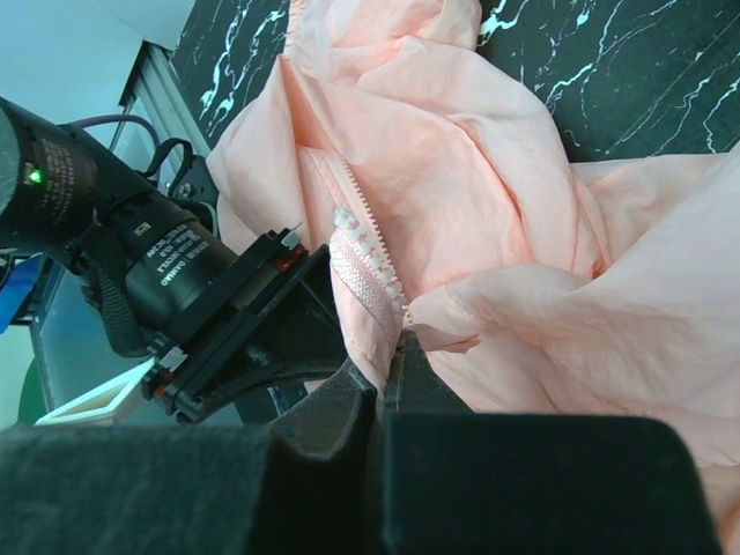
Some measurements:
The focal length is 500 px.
- Give me the depth of the point at (x=146, y=123).
- ~646 mm
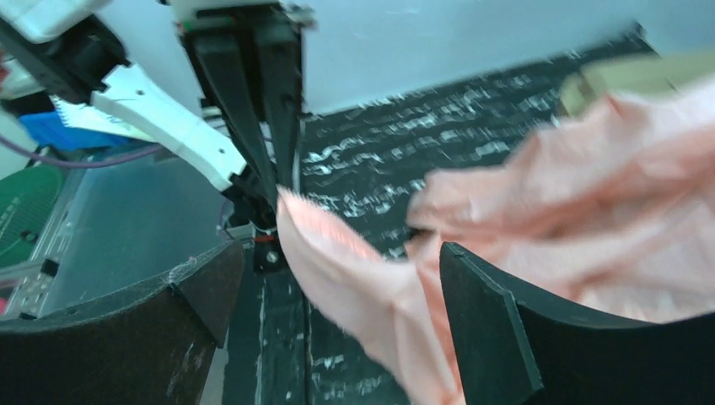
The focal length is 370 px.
- Give me the depth of the point at (x=345, y=261).
- ~234 mm
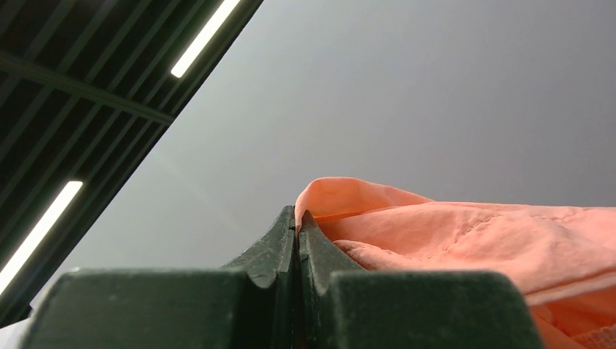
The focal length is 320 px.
- Give me the depth of the point at (x=603, y=175).
- ~449 mm
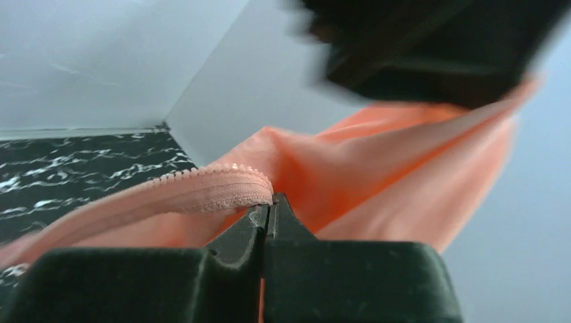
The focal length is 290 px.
- Give me the depth of the point at (x=404, y=70).
- ~107 mm
